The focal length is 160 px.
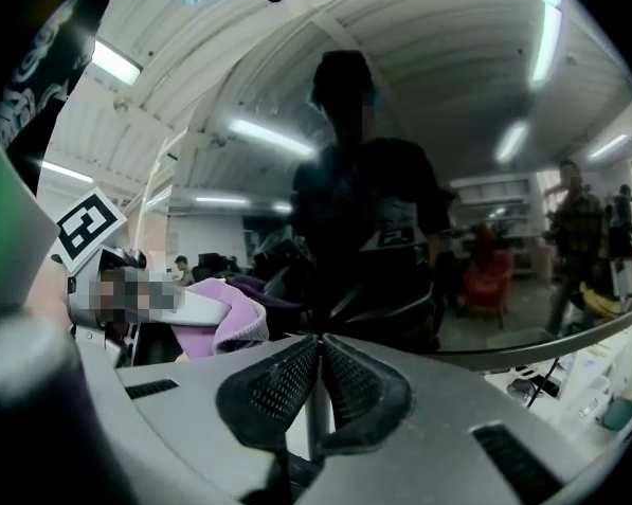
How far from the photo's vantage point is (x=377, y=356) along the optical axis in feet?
0.223

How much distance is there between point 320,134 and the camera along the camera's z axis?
203.0 centimetres

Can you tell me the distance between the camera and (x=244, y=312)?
0.422 ft

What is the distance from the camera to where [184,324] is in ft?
0.336

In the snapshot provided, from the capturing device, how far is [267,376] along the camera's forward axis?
60 mm

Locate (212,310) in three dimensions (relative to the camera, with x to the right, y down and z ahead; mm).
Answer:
(-91, 51, 122)

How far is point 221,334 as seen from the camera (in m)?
0.101

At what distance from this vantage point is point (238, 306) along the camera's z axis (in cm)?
13.5

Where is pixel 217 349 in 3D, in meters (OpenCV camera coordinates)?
(-0.072, 0.071, 0.096)

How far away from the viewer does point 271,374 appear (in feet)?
0.203

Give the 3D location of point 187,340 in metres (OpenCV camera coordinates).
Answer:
(-0.106, 0.072, 0.101)

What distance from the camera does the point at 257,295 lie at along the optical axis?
6.26 inches

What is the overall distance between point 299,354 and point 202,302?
9.7 centimetres
